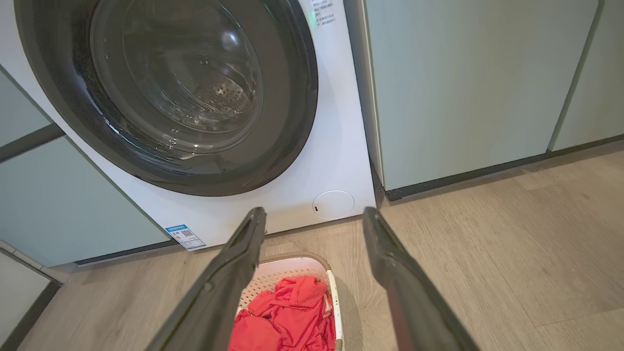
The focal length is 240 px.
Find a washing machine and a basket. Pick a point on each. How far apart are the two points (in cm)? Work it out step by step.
Washing machine: at (196, 89), depth ≈ 46.5 cm
Basket: at (295, 264), depth ≈ 49.7 cm
Gap across the image ≈ 40.0 cm
Depth gap = 49.7 - 46.5 = 3.2 cm
Distance = √(gap across the image² + depth gap²) = √(40.0² + 3.2²) = 40.1 cm
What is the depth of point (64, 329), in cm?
70.8
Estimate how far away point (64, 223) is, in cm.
67.8
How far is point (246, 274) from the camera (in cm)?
8.5
